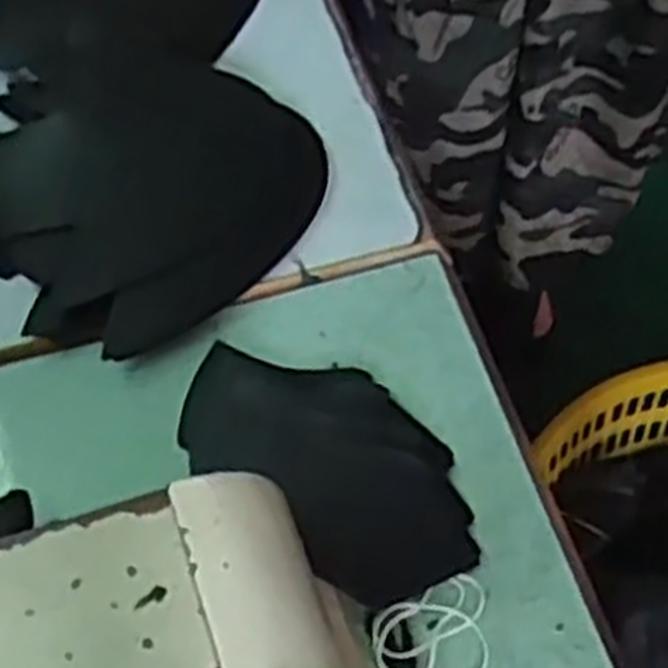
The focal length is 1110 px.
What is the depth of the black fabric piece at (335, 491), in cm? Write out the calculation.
Edges: (207, 355), (471, 572)
Real size ≈ 18.4 cm
Size in pixels = √((471 - 207)² + (572 - 355)²) = 342 px
Distance from the camera = focal length · real size / size in pixels = 1110 · 18.4 / 342 = 59.7 cm
